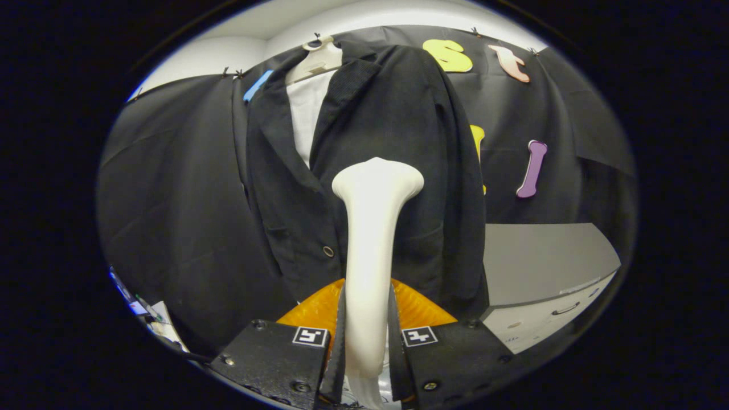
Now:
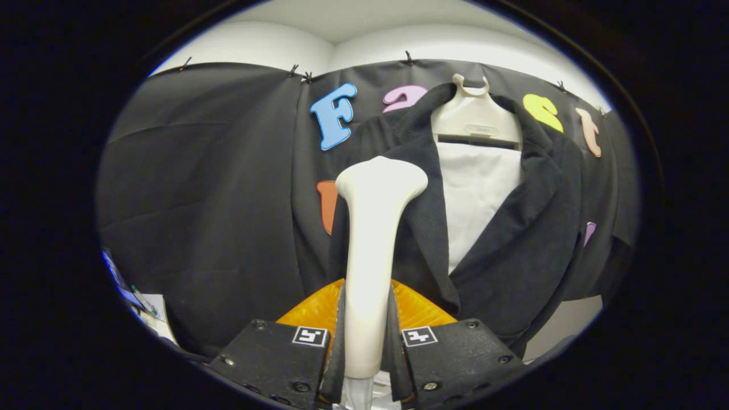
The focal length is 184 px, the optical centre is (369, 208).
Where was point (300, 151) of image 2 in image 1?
[241, 134]
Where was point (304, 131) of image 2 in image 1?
[241, 117]
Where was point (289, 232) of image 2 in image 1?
[244, 204]
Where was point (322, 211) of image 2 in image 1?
hidden
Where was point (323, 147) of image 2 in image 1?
hidden
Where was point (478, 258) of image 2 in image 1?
[320, 149]
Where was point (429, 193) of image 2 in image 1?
[277, 117]
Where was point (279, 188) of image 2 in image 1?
[228, 168]
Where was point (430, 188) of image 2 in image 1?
[278, 115]
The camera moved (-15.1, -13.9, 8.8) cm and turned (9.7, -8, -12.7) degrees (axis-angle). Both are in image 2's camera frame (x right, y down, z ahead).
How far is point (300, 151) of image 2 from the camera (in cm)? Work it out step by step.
In image 1: (241, 134)
Lens distortion: too large to triangulate
Estimated depth ≈ 76.2 cm
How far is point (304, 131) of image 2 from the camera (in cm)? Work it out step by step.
In image 1: (241, 117)
Lens distortion: too large to triangulate
Estimated depth ≈ 75.2 cm
